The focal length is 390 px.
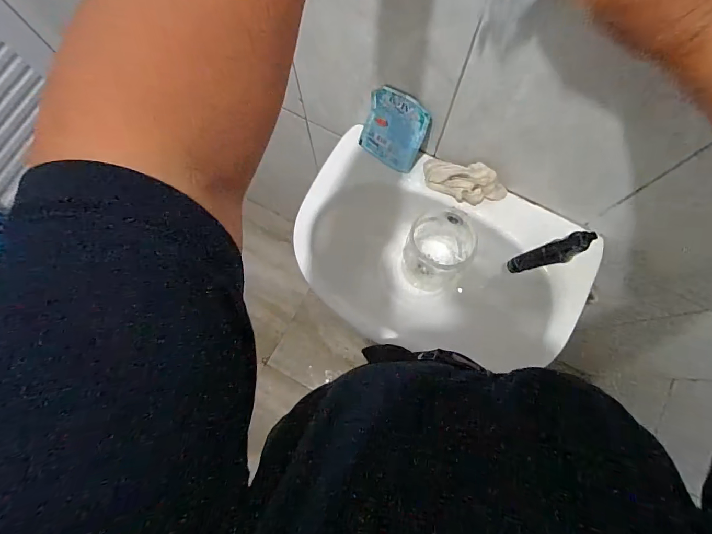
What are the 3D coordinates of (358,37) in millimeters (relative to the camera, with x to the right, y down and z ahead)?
(3, -283, 484)

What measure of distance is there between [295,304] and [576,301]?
3.198 ft

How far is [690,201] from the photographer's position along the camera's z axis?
500 mm

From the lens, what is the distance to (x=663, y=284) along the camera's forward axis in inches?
24.69

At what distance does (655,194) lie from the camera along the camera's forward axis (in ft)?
1.733

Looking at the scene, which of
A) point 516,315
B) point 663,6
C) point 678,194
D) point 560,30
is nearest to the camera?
point 663,6

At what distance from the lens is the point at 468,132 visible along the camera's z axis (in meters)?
0.536

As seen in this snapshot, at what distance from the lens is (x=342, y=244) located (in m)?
0.636

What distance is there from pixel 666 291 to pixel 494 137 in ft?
1.311

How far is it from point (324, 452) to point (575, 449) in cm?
18.4

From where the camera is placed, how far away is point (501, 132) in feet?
1.643

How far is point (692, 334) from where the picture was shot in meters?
0.775

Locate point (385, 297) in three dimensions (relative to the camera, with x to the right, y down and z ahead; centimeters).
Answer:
(4.8, 5.0, 65.1)

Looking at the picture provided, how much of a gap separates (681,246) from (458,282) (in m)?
0.315

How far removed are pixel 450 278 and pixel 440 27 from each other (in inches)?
15.32

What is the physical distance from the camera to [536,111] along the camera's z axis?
1.464 feet

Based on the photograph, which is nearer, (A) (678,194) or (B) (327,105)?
(A) (678,194)

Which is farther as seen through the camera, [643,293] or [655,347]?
[655,347]

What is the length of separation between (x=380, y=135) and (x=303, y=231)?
189mm

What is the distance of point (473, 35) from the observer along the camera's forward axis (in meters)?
0.395

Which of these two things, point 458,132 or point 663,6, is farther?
point 458,132

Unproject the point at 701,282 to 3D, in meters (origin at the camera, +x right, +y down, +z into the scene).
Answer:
(0.505, 0.023, 0.574)

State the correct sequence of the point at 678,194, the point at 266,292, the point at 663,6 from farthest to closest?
1. the point at 266,292
2. the point at 678,194
3. the point at 663,6
